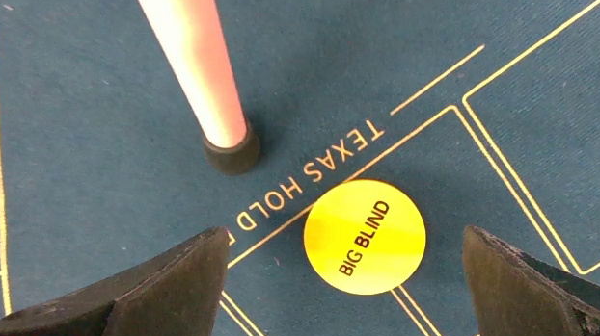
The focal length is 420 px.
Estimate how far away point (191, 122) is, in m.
0.161
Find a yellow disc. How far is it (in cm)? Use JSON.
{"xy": [364, 237], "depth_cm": 16.7}
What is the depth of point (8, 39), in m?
0.157
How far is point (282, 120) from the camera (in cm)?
15.9
